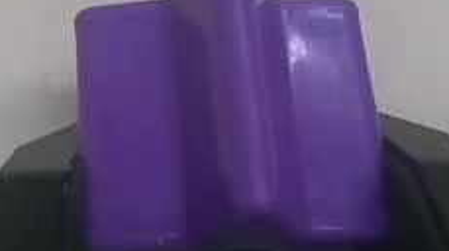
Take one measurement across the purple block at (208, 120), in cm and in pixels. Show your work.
Real size ≈ 3.1 cm
Endpoints: (81, 126), (375, 113)
Size in pixels = √((375 − 81)² + (126 − 113)²) = 294 px
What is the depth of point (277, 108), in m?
0.078
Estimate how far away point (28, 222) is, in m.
0.071
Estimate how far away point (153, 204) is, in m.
0.077
